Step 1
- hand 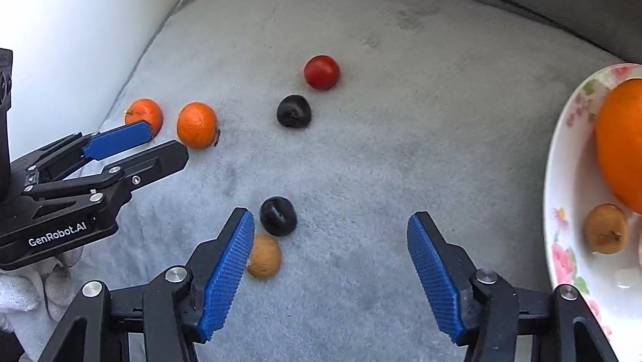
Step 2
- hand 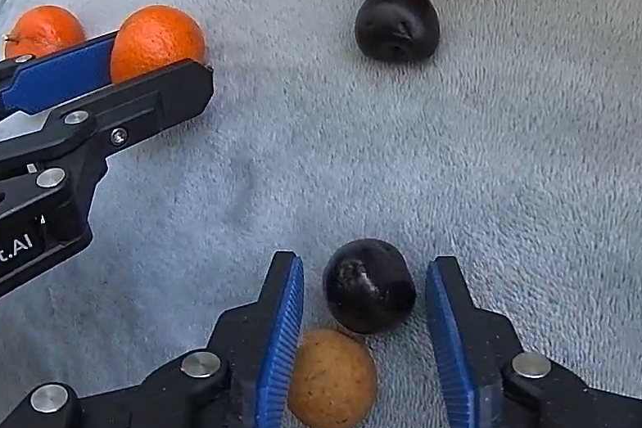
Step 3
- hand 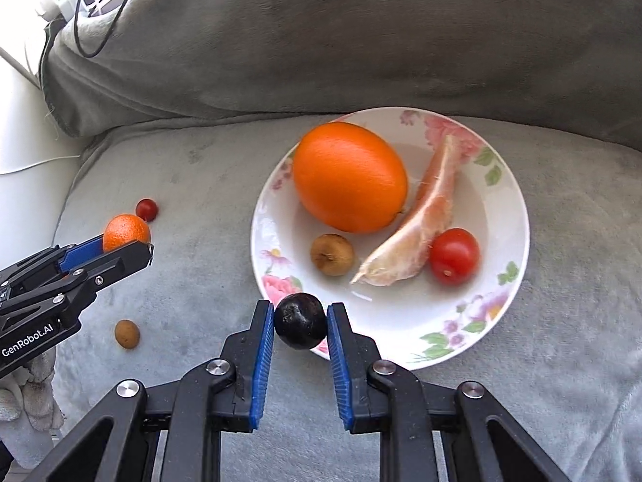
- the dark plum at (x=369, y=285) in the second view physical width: 2.2 cm
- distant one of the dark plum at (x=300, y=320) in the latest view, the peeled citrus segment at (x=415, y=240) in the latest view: the peeled citrus segment
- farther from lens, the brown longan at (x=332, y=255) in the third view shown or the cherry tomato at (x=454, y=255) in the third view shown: the brown longan
